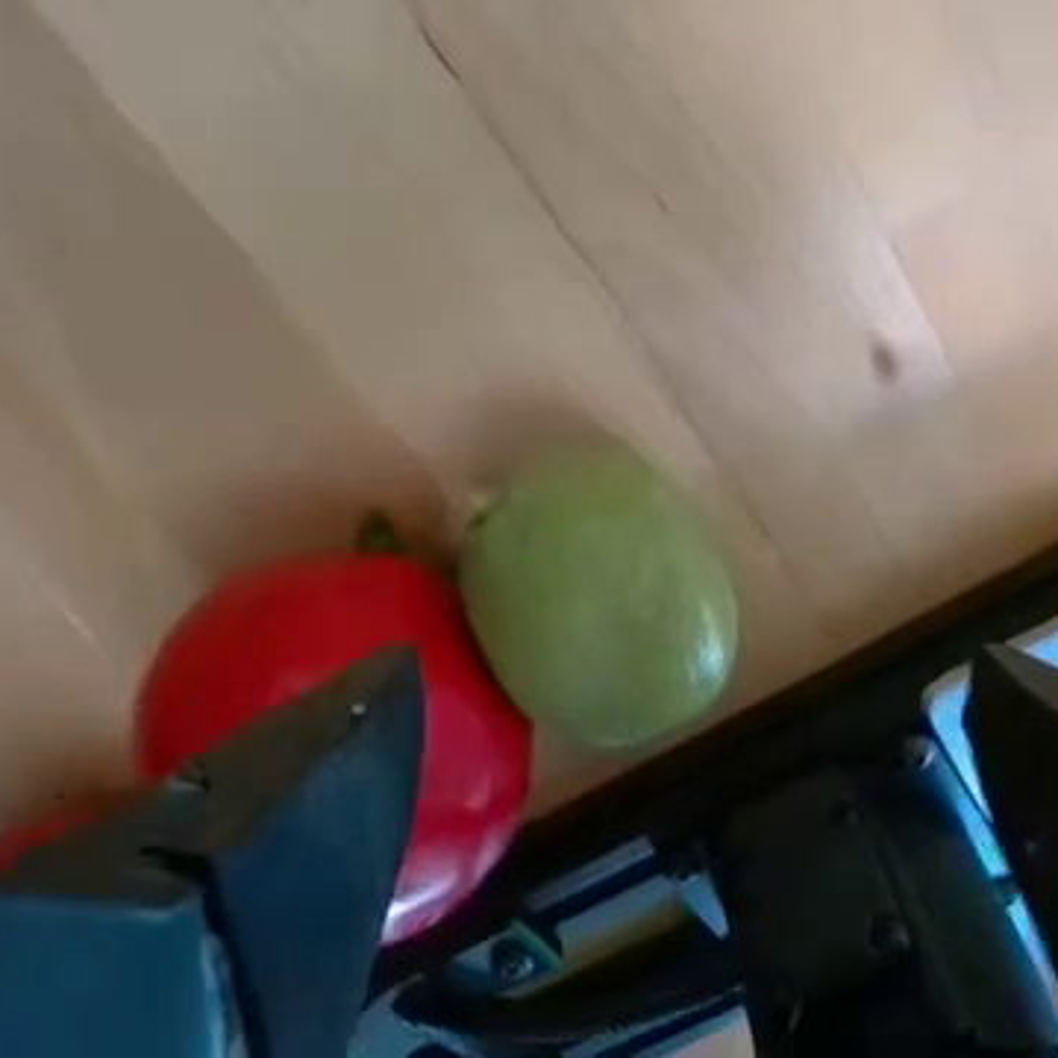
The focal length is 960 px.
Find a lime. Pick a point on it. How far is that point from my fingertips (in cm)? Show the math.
Where the fingertips would meet: pixel (719, 689), depth ≈ 10.9 cm
Lime: pixel (603, 598), depth ≈ 15.0 cm
Ahead = object depth − fingertip depth = 15.0 − 10.9 = 4.1 cm
Right of the fingertips ≈ -1.4 cm
Down from the fingertips ≈ -0.7 cm
Straight-line distance = √(ahead² + right² + down²) = √(4.1² + (-1.4)² + (-0.7)²) = 4.4 cm
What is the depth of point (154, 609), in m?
0.19
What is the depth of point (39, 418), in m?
0.17
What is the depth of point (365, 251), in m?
0.16
